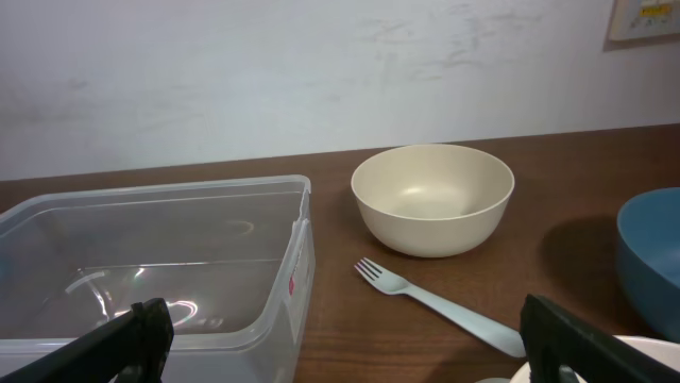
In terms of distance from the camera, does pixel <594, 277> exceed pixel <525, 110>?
nope

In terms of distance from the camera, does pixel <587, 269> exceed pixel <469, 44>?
nope

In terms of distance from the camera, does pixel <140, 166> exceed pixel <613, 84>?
yep

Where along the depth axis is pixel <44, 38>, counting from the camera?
594 mm

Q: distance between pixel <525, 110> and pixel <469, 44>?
159 mm

